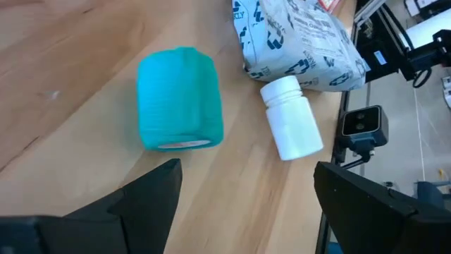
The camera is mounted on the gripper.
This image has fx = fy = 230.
Tell me the sideways offset of the teal roll relative to the end effector.
(1) left by 3.8 cm
(2) right by 3.8 cm
-> (1)
How far is the teal roll in front of your fingers, counting only the direction they point?
(1) 1.9 cm
(2) 3.0 cm
(3) 4.5 cm
(4) 6.9 cm
-> (2)
Looking at the image, is the white pill bottle situated on the gripper's left or right?
(1) right
(2) left
-> (1)
Advance the TCP 6.5 cm along its approach direction: would it remain short of the white pill bottle?
(1) No
(2) Yes
-> (2)
